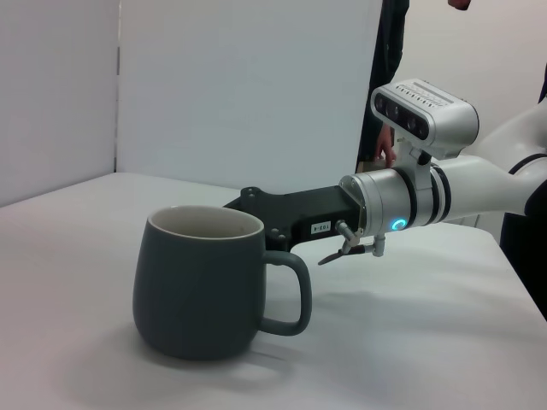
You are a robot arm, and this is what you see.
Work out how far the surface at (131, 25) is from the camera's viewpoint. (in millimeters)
Maybe 795 millimeters.
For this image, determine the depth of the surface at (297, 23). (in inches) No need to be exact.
It's about 29 inches away.
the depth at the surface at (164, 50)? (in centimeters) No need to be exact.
It's roughly 79 centimeters from the lens.
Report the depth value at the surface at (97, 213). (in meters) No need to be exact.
0.64 meters, roughly.
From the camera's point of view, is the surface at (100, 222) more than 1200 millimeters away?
no
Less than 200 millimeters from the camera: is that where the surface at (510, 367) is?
no
